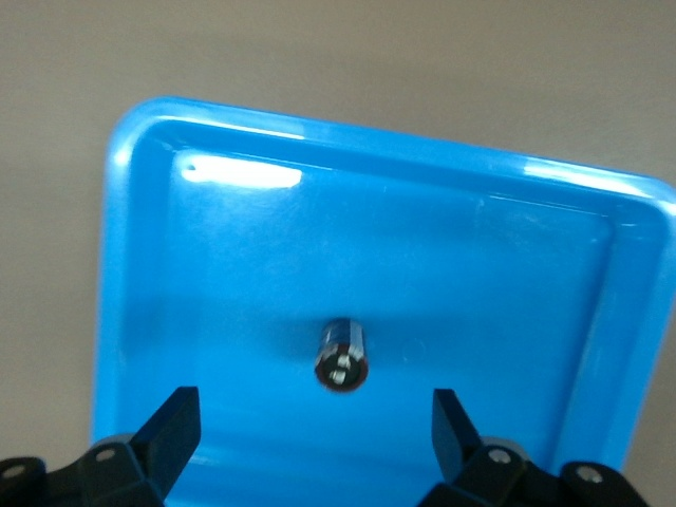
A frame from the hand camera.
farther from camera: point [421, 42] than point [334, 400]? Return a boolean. false
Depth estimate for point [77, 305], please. 0.267 metres
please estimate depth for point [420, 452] 0.284 metres
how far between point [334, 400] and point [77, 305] 0.181 metres
